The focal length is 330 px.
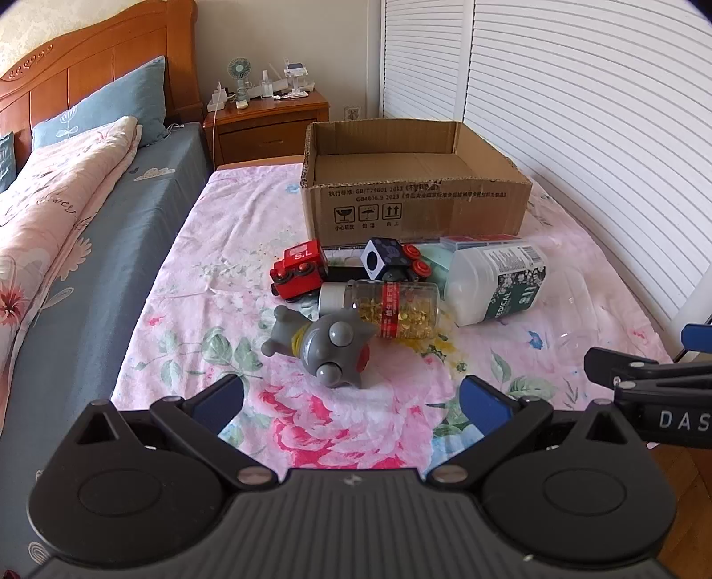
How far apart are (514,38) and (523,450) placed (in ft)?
2.673

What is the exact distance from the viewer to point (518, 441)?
68 millimetres

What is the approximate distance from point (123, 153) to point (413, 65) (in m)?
1.076

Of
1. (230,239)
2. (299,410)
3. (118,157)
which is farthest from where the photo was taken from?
(118,157)

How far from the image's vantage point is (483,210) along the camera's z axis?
336 mm

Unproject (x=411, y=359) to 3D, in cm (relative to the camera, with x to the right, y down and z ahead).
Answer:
(4.7, 4.8, 26.0)

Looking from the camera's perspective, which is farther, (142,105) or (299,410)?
(142,105)

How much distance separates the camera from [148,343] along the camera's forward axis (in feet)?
0.899

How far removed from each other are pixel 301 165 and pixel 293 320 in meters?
0.369

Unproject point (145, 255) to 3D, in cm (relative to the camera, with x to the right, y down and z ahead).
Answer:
(-39.2, -8.2, 53.9)

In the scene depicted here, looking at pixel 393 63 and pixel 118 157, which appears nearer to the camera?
pixel 118 157

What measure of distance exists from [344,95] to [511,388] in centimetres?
161.2

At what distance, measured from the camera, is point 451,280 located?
271 mm

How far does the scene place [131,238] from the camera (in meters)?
0.551

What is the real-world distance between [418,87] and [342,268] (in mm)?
1088

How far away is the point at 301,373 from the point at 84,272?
0.531 metres

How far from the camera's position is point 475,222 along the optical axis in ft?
1.134

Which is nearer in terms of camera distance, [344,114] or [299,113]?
[299,113]

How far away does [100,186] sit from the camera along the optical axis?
0.689m

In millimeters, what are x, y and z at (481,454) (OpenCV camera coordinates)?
(29, 35, 65)

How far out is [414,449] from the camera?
0.681 ft

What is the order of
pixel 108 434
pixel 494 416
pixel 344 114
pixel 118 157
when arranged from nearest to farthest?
1. pixel 108 434
2. pixel 494 416
3. pixel 118 157
4. pixel 344 114

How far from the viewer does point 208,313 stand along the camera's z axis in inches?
11.77
